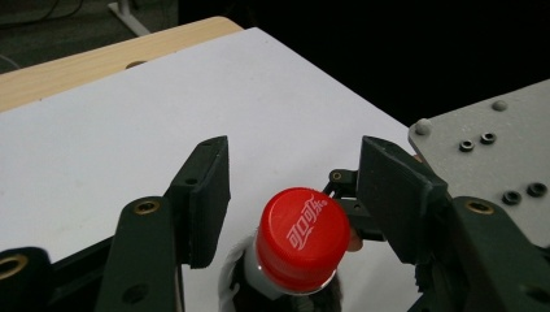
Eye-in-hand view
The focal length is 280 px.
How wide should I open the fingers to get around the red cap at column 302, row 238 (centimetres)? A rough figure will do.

Maybe 3 centimetres.

